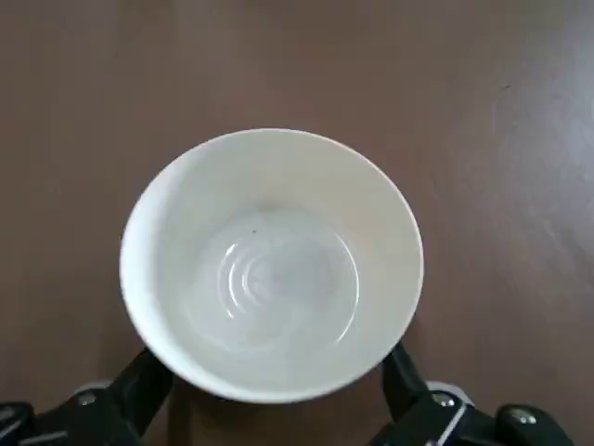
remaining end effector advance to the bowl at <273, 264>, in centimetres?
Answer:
The bowl at <273, 264>: 3.4 centimetres.
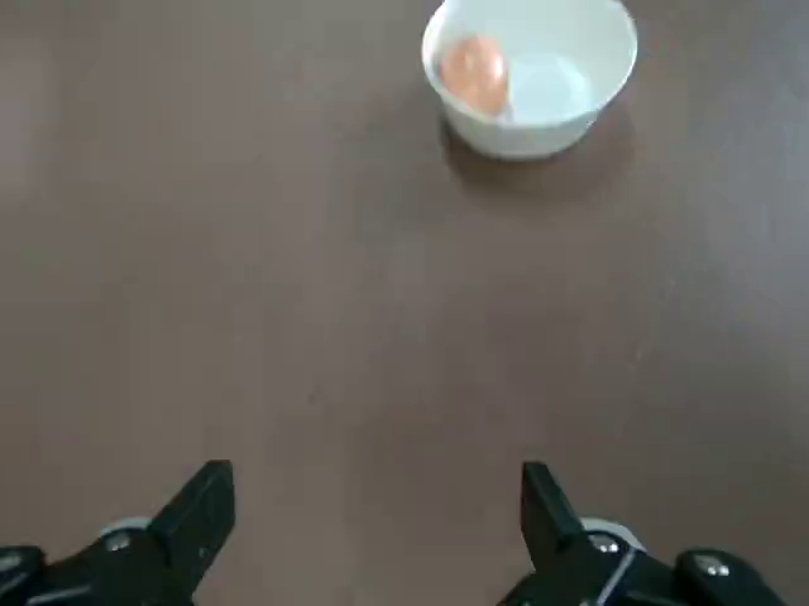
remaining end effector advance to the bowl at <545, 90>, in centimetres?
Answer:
The bowl at <545, 90>: 19.4 centimetres.
